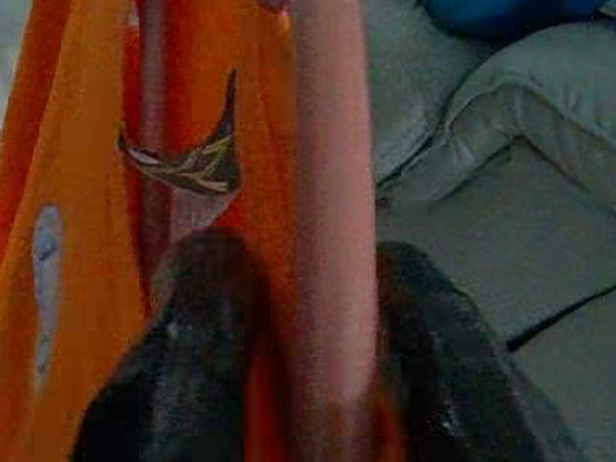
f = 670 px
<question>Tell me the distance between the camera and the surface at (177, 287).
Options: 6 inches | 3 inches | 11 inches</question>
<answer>3 inches</answer>
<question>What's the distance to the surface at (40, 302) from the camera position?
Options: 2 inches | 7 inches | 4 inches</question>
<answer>7 inches</answer>
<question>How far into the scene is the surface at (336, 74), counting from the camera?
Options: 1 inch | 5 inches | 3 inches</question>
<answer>3 inches</answer>
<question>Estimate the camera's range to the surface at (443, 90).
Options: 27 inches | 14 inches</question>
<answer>27 inches</answer>
